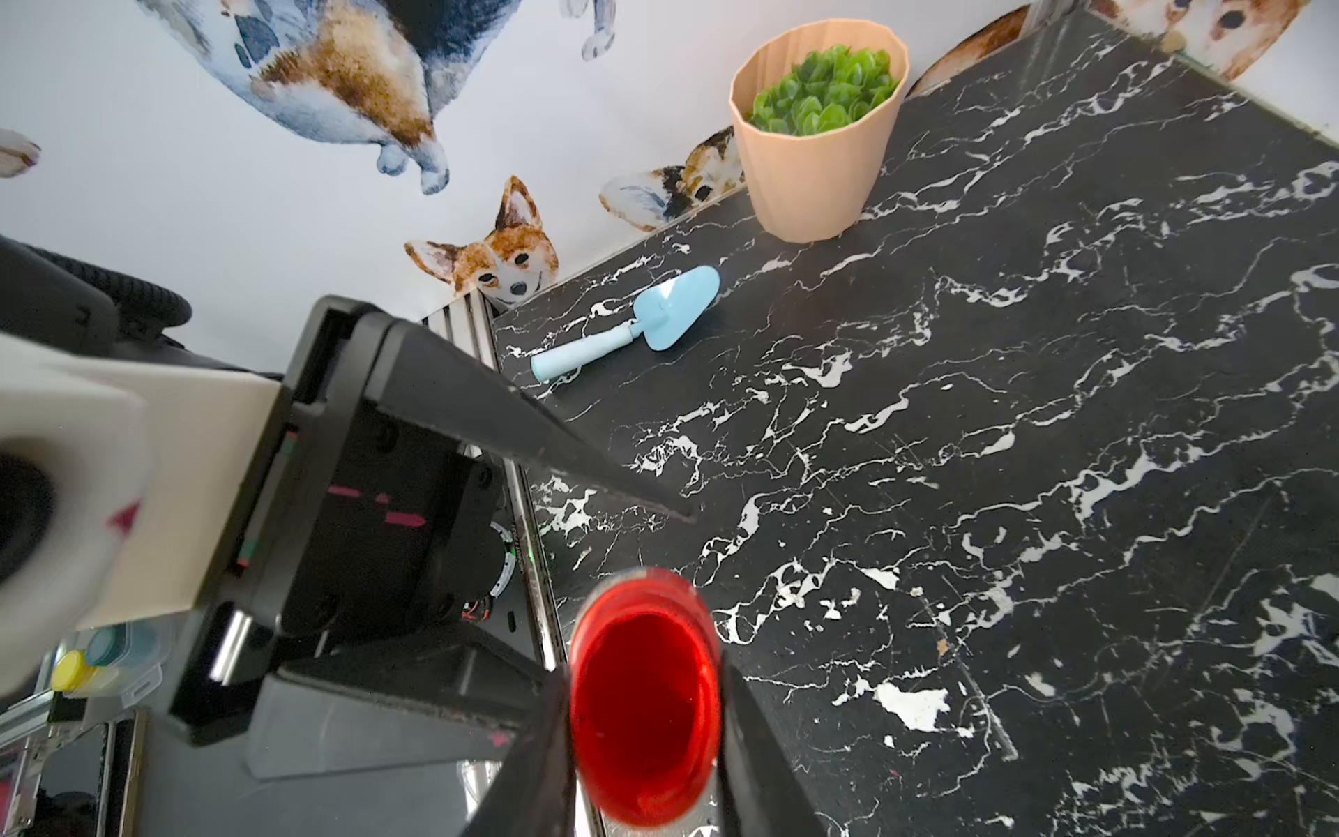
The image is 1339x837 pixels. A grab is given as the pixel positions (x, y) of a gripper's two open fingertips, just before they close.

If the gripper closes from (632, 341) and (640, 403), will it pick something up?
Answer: No

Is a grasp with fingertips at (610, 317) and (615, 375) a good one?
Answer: Yes

